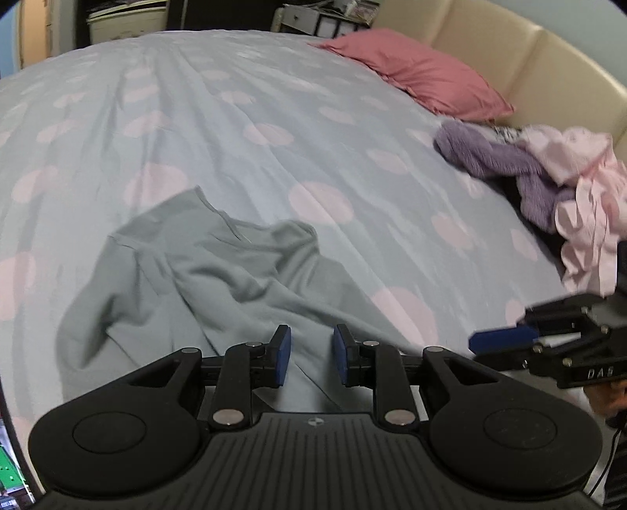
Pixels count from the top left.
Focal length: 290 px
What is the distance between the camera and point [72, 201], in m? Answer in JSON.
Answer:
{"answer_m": 0.225}
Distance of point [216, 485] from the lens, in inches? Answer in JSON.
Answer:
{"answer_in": 1.6}
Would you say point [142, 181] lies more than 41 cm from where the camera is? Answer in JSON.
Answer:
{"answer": false}
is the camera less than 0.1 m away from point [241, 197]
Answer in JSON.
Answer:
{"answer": false}
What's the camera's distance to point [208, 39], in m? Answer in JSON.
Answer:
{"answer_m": 0.762}
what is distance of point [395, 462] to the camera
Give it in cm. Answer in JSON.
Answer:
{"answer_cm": 4.7}
